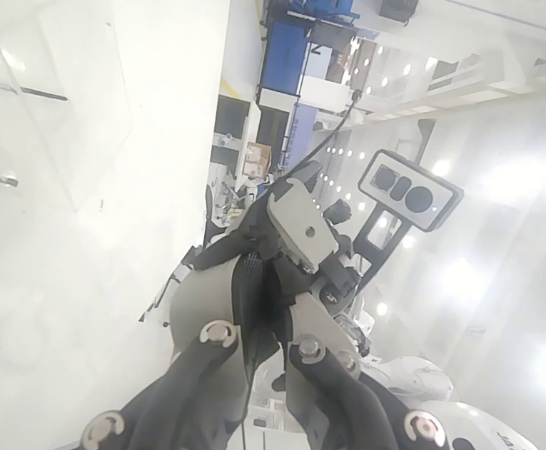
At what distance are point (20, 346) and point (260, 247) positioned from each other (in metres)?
0.20

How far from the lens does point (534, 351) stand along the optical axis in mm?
3814

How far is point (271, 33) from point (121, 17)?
5.80 meters

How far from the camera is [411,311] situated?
5468mm

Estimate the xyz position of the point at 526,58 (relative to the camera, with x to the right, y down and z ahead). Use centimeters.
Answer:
(352.3, -223.4, 480.3)

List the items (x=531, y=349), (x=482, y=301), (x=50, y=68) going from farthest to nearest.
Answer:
(x=482, y=301) > (x=531, y=349) > (x=50, y=68)

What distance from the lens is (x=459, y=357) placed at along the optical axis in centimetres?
455.9

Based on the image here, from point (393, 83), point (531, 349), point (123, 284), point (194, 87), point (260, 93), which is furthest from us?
point (393, 83)

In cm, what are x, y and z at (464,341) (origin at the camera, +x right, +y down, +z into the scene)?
(287.9, 178.4, 457.9)

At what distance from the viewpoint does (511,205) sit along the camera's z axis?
460.6 cm

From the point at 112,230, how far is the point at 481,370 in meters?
5.45

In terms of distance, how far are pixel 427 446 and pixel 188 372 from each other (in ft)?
0.20

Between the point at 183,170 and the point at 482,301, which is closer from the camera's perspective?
the point at 183,170

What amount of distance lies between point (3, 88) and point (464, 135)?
6.54 m

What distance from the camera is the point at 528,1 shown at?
4.74 m

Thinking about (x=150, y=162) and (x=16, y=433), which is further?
(x=150, y=162)

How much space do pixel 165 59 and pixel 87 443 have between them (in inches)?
17.48

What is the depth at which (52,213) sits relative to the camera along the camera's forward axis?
0.24 meters

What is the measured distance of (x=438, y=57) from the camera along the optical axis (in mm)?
5218

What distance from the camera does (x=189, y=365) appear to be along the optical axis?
0.08 meters

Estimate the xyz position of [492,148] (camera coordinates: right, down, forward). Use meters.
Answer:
(3.364, -1.100, 5.106)

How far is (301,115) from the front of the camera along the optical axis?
622.9 cm

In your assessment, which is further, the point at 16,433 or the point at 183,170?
the point at 183,170
